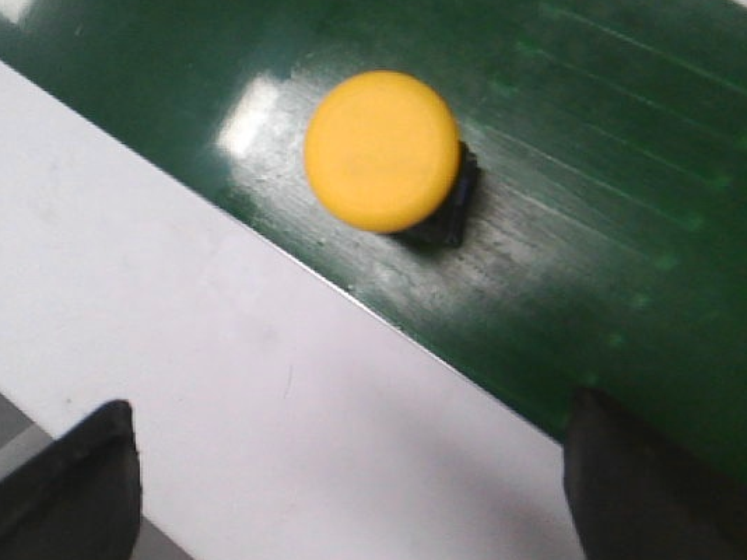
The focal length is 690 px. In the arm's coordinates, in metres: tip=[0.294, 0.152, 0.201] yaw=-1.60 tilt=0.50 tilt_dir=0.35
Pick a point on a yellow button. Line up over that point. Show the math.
Yellow button: at (382, 156)
Spot straight below the gripper: (450, 374)
Error right in the image ≈ -0.002 m
Error up in the image ≈ 0.060 m
Image right, in the arm's axes = (cos(yaw), sin(yaw)) = (cos(-1.60), sin(-1.60)) = (-0.029, -1.000)
Image up, in the arm's axes = (-sin(yaw), cos(yaw)) = (1.000, -0.029)
Move = error right × image right + error up × image up = -0.002 × (-0.029, -1.000) + 0.060 × (1.000, -0.029) = (0.060, 0.000) m
New position = tip + move = (0.294, 0.152) + (0.060, 0.000) = (0.354, 0.152) m
Length of the move = √(0.060² + 0.000²) = 0.060 m
Lined up to begin with (within 0.02 m)? 0.060 ≥ 0.02, so no
